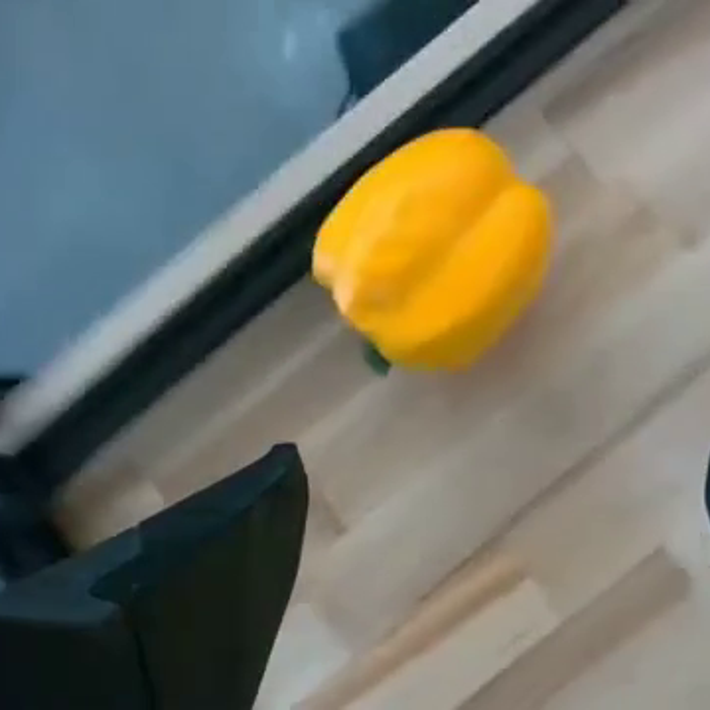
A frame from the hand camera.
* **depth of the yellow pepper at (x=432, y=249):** 21.7 centimeters
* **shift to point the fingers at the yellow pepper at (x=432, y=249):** 1.7 centimeters to the left; 1.7 centimeters up
